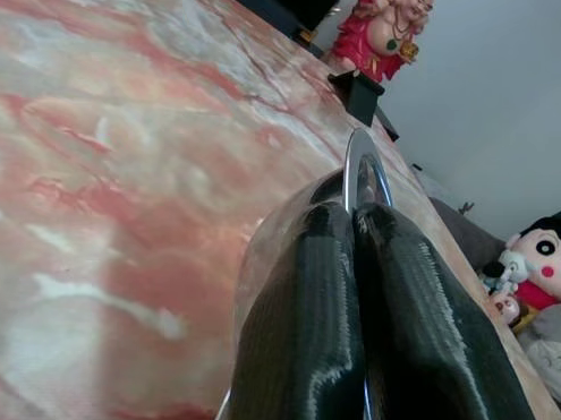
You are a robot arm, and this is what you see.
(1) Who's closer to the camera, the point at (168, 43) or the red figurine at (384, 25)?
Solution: the point at (168, 43)
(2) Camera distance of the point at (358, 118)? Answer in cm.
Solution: 77.6 centimetres
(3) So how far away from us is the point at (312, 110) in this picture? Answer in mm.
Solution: 633 millimetres
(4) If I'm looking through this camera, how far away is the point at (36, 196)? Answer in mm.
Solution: 242 millimetres
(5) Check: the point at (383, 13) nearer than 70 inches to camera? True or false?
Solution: true
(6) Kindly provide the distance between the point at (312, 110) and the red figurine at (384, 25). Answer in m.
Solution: 0.924 metres
